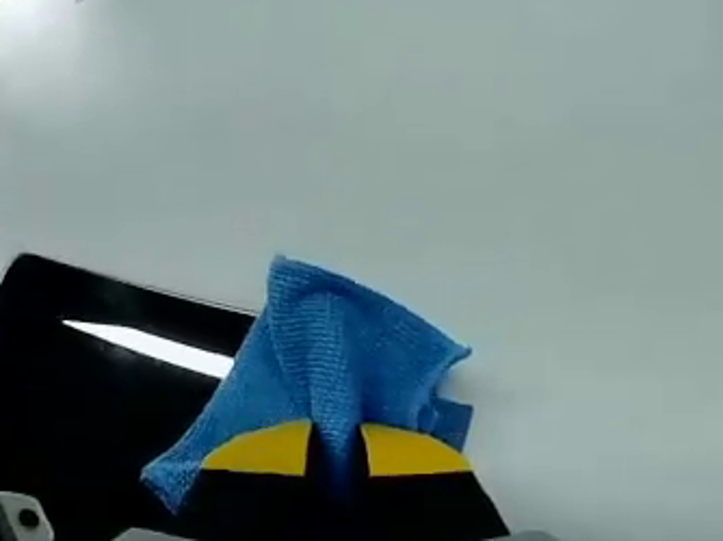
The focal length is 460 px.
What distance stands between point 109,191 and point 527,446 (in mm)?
228

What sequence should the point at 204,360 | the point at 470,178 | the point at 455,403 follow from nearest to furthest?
the point at 455,403 → the point at 204,360 → the point at 470,178

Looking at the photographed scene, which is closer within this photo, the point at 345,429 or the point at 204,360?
the point at 345,429

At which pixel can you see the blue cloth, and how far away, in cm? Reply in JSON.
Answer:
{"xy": [319, 368], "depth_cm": 11.5}

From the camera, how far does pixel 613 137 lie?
0.178m

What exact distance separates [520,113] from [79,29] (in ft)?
1.368

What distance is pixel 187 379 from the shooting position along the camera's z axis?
0.155m

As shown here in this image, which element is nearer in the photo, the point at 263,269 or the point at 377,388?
the point at 377,388

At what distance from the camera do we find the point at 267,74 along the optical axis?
0.236 metres

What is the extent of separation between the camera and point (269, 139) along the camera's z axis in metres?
0.210

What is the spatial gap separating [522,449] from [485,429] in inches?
0.56

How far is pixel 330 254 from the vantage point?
175 mm

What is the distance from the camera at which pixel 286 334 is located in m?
0.120

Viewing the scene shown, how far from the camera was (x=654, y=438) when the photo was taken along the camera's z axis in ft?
0.404

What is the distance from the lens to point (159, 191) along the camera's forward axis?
20.8cm

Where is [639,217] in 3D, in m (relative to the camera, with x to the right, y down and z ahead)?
(0.113, -0.018, 0.159)

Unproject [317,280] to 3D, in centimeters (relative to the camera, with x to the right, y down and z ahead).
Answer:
(-1.2, 0.3, 12.1)

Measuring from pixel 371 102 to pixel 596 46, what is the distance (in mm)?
134
